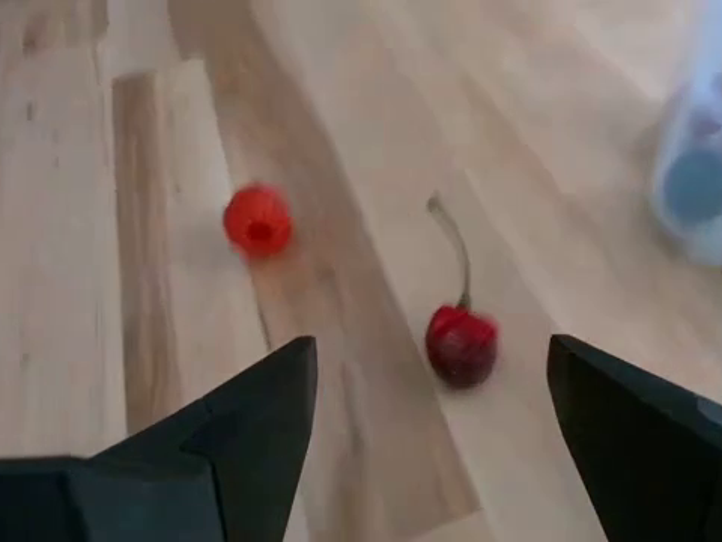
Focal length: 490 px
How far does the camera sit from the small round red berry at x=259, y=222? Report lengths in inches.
6.4 in.
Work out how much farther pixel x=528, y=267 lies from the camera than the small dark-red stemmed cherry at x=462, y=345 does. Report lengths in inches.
1.1 in.
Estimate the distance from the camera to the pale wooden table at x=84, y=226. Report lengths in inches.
7.5 in.
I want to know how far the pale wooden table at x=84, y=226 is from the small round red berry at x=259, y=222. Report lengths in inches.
3.0 in.
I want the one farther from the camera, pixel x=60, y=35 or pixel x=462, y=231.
Pixel x=60, y=35.
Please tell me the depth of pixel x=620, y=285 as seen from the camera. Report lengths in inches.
6.1 in.
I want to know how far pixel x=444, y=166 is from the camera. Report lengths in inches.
7.5 in.
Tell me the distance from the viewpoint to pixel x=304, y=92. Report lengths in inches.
8.8 in.
